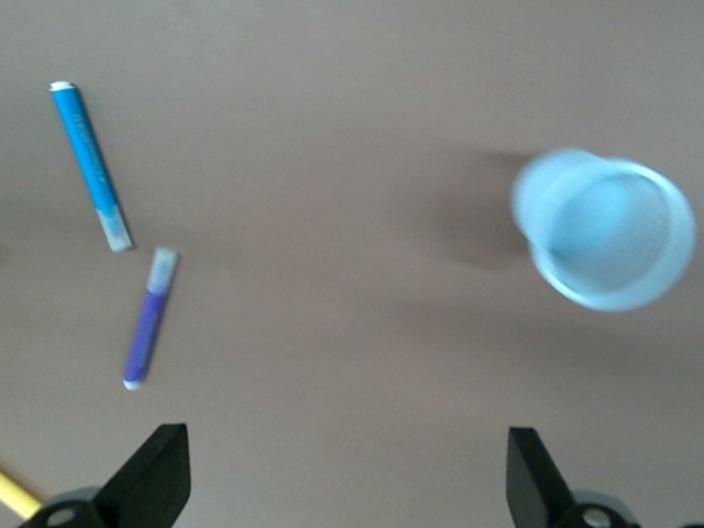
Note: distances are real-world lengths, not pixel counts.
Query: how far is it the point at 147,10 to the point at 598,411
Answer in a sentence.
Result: The estimated distance from the point at 598,411 to the point at 147,10 is 47.9 cm.
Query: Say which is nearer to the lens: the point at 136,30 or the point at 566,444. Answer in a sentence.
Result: Looking at the point at 136,30 and the point at 566,444, what sits nearer the lens is the point at 136,30.
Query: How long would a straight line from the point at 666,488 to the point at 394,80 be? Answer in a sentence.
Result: A straight line from the point at 666,488 to the point at 394,80 would be 42.6 cm long.
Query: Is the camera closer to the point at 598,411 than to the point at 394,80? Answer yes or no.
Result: No
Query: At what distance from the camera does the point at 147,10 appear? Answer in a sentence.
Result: As far as I can tell, the point at 147,10 is 39.6 cm from the camera.
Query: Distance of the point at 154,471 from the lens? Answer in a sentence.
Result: The point at 154,471 appears at a camera distance of 13.3 cm.
